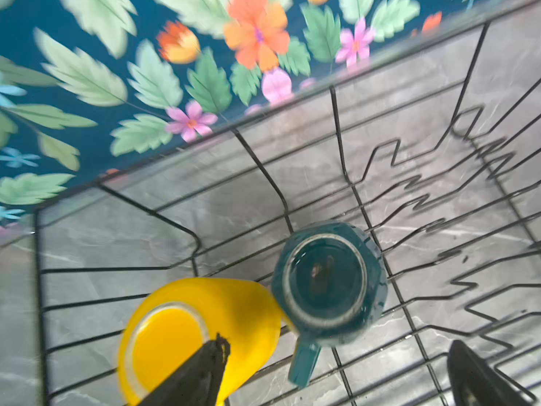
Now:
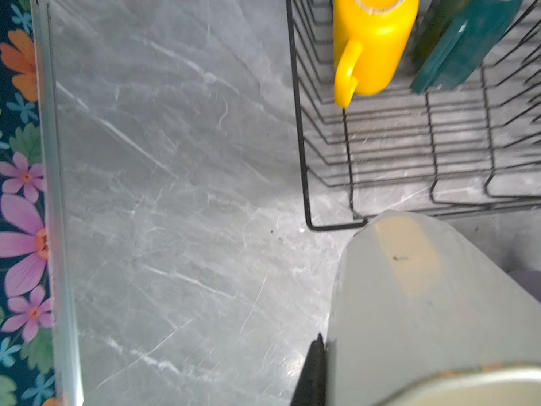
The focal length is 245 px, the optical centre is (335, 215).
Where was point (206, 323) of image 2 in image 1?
out of view
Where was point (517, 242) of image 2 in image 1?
out of view
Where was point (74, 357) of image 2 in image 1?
out of view
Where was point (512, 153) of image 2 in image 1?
hidden
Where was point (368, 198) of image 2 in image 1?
out of view
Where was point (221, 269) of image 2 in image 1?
out of view
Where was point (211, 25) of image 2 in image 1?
[60, 319]
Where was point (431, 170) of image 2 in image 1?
out of view
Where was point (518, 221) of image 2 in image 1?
out of view
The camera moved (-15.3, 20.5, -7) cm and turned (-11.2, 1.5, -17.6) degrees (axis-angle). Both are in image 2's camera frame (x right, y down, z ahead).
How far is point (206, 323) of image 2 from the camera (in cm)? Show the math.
Same point in image 1: out of view, so can't triangulate
Depth ≈ 31.4 cm
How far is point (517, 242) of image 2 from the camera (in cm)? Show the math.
Same point in image 1: out of view, so can't triangulate
Depth ≈ 33.4 cm
